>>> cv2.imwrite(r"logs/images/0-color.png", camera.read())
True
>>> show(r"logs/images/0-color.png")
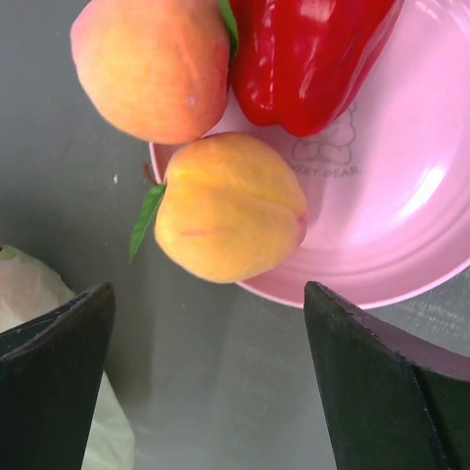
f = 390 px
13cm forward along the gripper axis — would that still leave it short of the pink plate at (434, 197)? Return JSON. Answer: {"value": false}
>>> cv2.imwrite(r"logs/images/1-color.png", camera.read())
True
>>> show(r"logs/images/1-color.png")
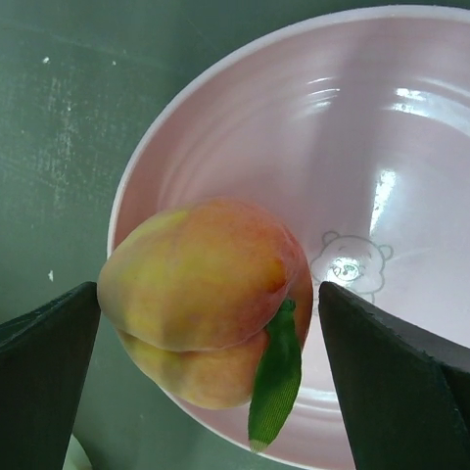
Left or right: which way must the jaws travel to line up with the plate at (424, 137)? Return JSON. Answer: {"value": "right"}
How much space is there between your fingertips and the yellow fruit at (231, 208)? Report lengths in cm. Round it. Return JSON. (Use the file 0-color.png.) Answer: {"value_cm": 4}
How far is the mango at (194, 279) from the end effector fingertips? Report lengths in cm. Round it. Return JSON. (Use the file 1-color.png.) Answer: {"value_cm": 4}
